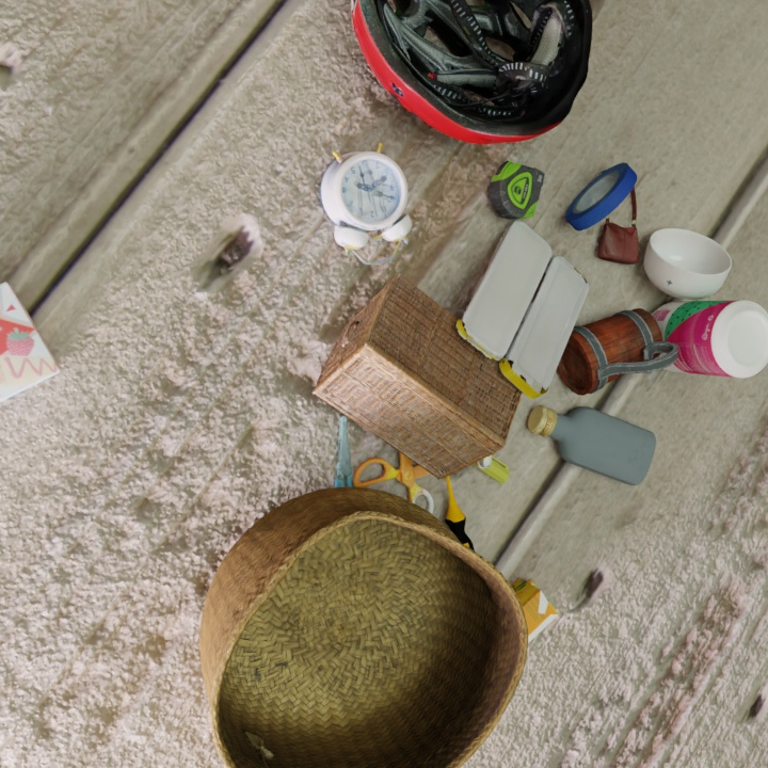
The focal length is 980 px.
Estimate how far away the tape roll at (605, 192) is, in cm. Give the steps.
Endpoints: (631, 167), (571, 226)
Real size ≈ 9.8 cm
Size in pixels = √((631 - 571)² + (226 - 167)²) = 84 px
Distance from the camera = focal length × real size / size in pixels = 980 × 9.8 / 84 = 114.3 cm
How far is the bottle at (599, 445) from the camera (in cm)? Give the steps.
Endpoints: (528, 415), (651, 463)
Real size ≈ 16.0 cm
Size in pixels = √((651 - 528)² + (463 - 415)²) = 132 px
Distance from the camera = focal length × real size / size in pixels = 980 × 16.0 / 132 = 118.8 cm
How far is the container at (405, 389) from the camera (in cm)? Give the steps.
Endpoints: (344, 326), (506, 440)
Real size ≈ 20.9 cm
Size in pixels = √((506 - 344)² + (440 - 326)²) = 198 px
Distance from the camera = focal length × real size / size in pixels = 980 × 20.9 / 198 = 103.4 cm
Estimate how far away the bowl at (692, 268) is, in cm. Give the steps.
Endpoints: (642, 263), (732, 263)
Real size ≈ 10.9 cm
Size in pixels = 732 - 642 = 90 px
Distance from the camera = focal length × real size / size in pixels = 980 × 10.9 / 90 = 118.7 cm
